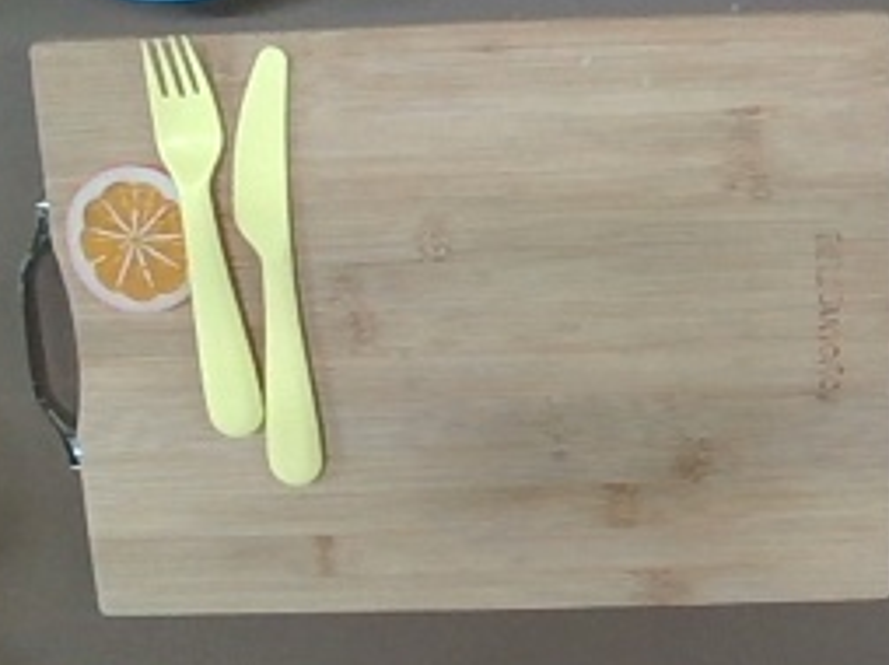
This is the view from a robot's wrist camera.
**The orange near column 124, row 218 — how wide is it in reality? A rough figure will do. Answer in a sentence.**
The orange near column 124, row 218 is roughly 47 millimetres across.

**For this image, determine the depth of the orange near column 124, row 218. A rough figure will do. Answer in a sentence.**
From where the picture was taken, the orange near column 124, row 218 is about 523 millimetres away.

